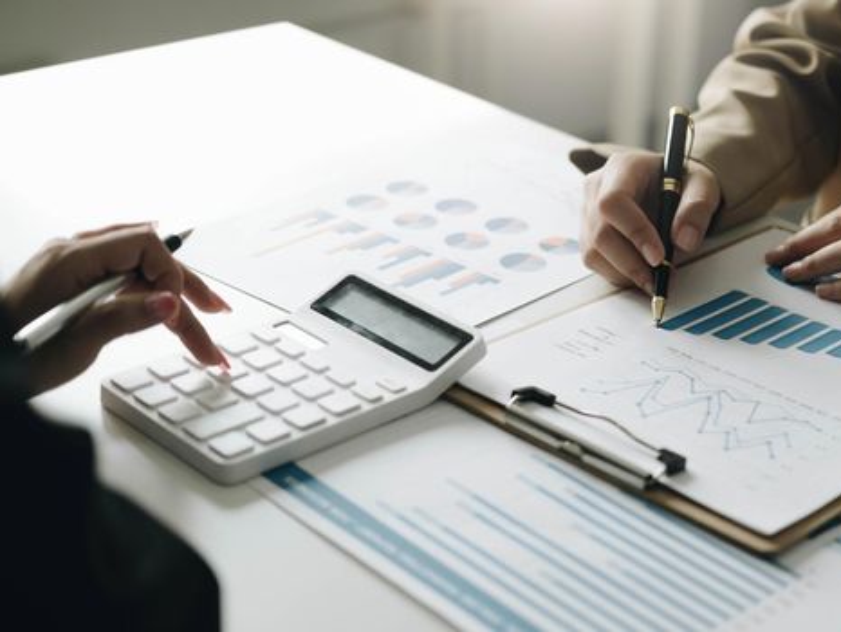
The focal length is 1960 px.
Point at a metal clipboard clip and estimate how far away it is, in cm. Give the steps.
Pixel: (583, 446)
Endpoints: (508, 405), (681, 472)
Size in pixels = √((681 − 508)² + (472 − 405)²) = 186 px
Physical size ≈ 9.0 cm
Distance from the camera = focal length × physical size / size in pixels = 1960 × 9.0 / 186 = 94.8 cm
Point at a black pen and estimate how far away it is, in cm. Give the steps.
Pixel: (670, 201)
Endpoints: (656, 325), (681, 109)
Size in pixels = √((681 − 656)² + (325 − 109)²) = 217 px
Physical size ≈ 13.2 cm
Distance from the camera = focal length × physical size / size in pixels = 1960 × 13.2 / 217 = 119.2 cm
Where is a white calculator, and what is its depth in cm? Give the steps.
Pixel: (296, 380)
Endpoints: (130, 423), (477, 333)
Size in pixels = √((477 − 130)² + (423 − 333)²) = 358 px
Physical size ≈ 18.0 cm
Distance from the camera = focal length × physical size / size in pixels = 1960 × 18.0 / 358 = 98.5 cm
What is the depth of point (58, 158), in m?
1.298
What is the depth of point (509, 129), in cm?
136.9
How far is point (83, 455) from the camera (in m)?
0.659
